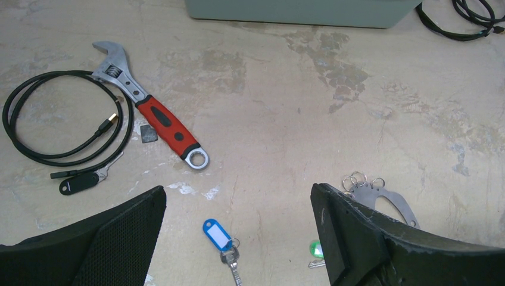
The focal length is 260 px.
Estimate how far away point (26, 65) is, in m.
0.379
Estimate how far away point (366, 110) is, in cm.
44.5
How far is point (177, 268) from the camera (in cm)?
32.9
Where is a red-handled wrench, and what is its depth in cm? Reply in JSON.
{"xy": [111, 72], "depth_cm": 37.8}
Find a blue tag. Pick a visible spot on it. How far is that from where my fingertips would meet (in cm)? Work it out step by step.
Where the fingertips would meet: pixel (242, 187), depth ≈ 14.8 cm
Blue tag: pixel (214, 232), depth ≈ 34.4 cm
Forward = object depth − fingertip depth = 34.4 − 14.8 = 19.6 cm
Right of the fingertips ≈ -4.8 cm
Down from the fingertips ≈ 9.3 cm
Total distance = √(forward² + right² + down²) = √(19.6² + (-4.8)² + 9.3²) = 22.2 cm
